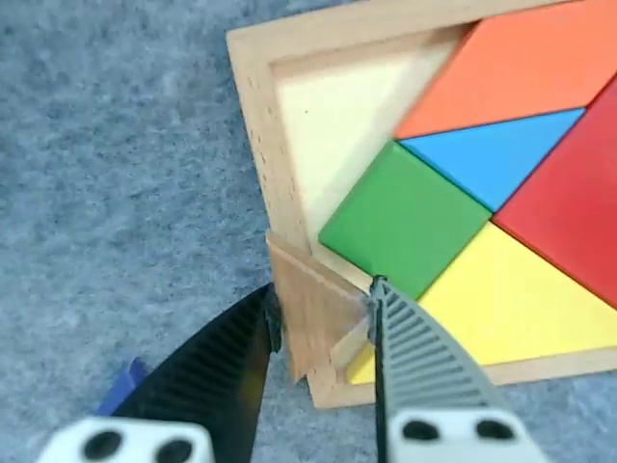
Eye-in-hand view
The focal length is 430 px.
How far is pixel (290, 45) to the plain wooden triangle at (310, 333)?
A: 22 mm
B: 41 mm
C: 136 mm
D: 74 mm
D
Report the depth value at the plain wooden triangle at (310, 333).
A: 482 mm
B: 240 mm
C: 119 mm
C
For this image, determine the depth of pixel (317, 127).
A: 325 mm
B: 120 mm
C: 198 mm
B
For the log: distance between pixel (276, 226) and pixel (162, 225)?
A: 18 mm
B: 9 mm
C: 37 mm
C
